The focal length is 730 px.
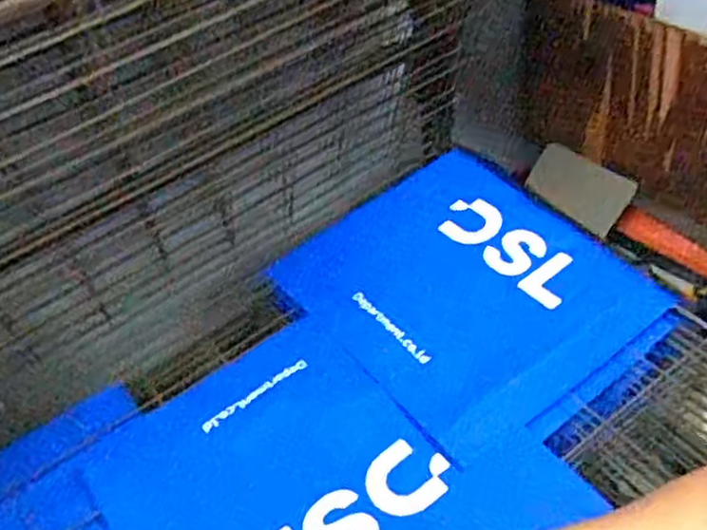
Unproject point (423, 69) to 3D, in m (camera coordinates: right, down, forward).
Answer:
(0.104, -0.290, 1.085)

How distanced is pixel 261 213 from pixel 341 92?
216 mm

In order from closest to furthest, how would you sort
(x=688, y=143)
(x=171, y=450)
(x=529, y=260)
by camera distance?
(x=171, y=450) → (x=529, y=260) → (x=688, y=143)

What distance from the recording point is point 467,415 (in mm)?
884

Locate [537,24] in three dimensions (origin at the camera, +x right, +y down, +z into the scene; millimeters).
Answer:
(273, -358, 1083)

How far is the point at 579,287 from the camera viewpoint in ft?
3.241

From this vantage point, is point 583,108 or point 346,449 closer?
point 346,449

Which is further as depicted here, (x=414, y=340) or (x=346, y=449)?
(x=414, y=340)

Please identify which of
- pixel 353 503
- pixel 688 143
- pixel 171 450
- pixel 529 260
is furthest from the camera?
pixel 688 143

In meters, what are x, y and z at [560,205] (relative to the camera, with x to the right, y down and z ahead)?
(0.399, -0.115, 1.410)

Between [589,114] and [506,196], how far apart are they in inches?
10.03

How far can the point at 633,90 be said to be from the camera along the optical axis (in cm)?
119.4

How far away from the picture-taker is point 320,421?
0.900 metres

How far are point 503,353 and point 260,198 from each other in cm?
42.8

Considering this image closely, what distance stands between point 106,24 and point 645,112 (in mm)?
866

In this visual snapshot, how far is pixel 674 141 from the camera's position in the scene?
121.3 cm

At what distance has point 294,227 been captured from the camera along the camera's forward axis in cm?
113.7

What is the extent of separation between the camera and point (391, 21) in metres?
0.982

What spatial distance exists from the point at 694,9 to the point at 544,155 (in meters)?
0.344

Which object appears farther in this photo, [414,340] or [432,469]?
[414,340]

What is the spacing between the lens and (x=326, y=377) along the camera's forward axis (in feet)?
3.096

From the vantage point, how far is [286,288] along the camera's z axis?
1092 mm

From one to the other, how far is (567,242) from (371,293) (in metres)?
0.299
